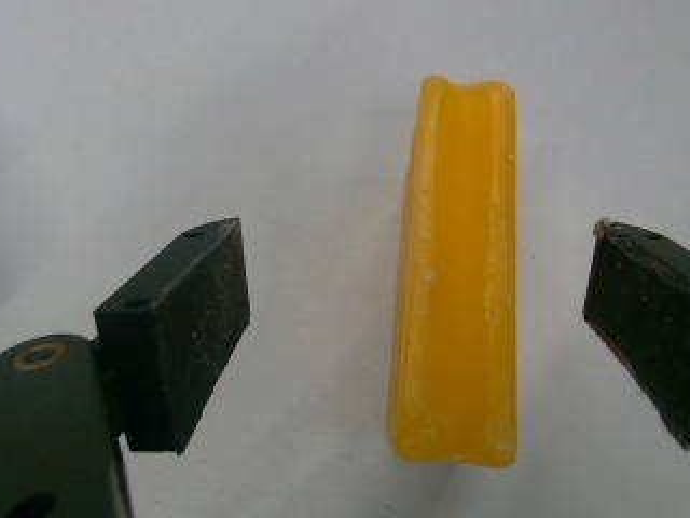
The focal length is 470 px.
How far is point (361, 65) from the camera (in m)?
0.220
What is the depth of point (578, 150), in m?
0.211
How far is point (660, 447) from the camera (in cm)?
17.6
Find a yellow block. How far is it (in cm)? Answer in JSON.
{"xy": [453, 413], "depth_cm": 11.2}
